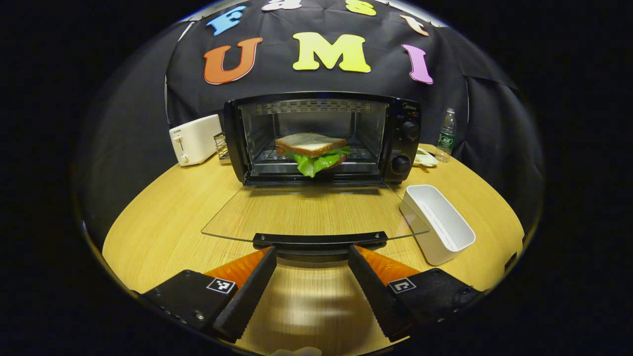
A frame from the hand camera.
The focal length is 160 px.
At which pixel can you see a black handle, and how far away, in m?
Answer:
(319, 241), 0.143 meters
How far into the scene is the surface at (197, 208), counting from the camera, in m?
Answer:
About 0.234 meters
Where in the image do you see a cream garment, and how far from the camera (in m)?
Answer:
Not in this picture
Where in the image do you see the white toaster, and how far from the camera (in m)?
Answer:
(195, 140), 0.354 meters
